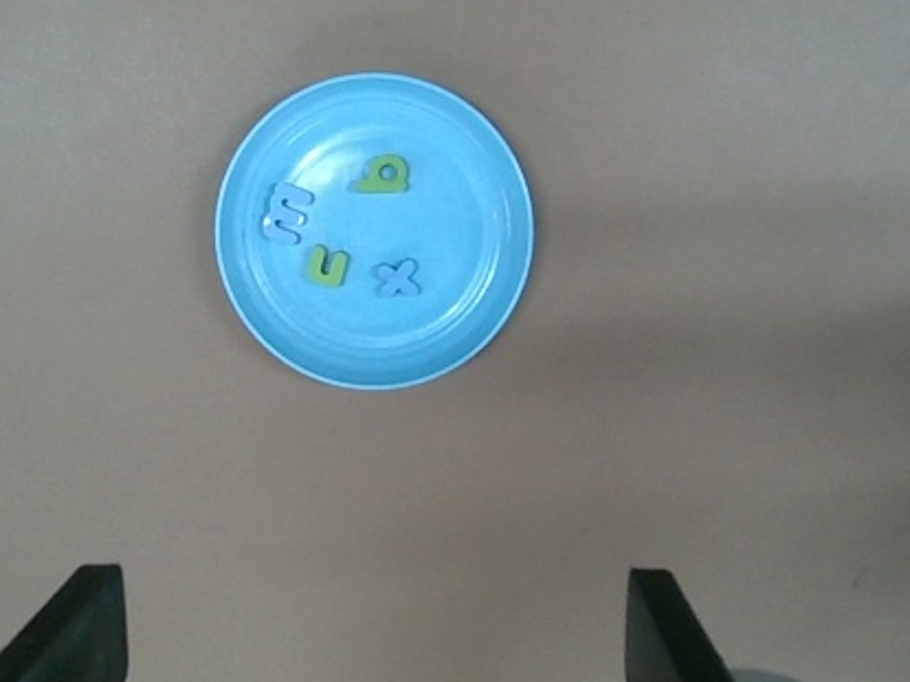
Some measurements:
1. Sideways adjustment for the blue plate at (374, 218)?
2.6 cm to the left
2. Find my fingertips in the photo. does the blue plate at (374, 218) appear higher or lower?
higher
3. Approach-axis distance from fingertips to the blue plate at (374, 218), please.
39.7 cm
